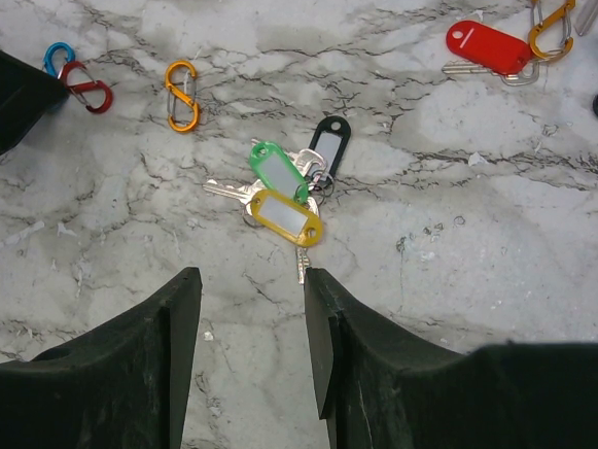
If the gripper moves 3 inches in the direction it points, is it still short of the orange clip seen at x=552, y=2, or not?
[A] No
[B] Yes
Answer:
[B] Yes
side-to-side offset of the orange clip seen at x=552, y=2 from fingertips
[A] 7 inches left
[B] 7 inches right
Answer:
[B] 7 inches right
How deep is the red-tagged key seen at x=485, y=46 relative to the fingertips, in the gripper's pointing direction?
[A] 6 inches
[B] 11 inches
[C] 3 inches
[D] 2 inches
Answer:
[A] 6 inches
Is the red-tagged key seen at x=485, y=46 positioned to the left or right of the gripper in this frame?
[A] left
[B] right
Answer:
[B] right
